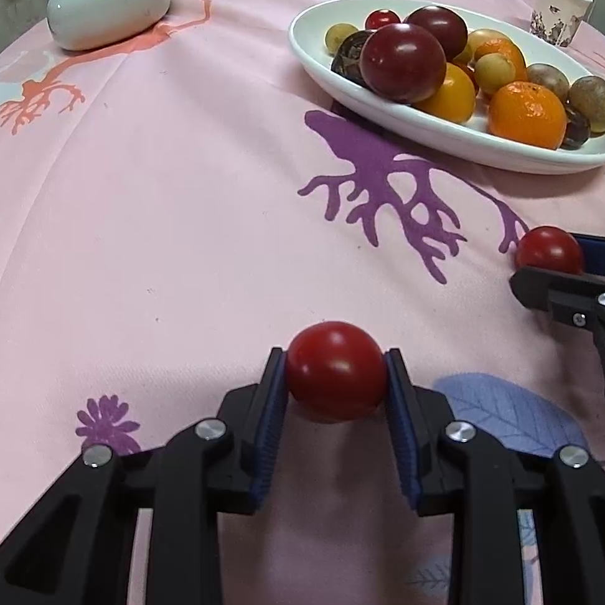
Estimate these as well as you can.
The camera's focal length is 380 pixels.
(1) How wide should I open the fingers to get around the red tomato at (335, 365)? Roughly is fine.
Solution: 3 centimetres
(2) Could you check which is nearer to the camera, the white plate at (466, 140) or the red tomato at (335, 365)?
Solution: the red tomato
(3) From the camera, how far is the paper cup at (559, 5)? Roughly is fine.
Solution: 29 centimetres
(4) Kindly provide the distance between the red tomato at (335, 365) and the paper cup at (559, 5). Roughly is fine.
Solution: 44 centimetres
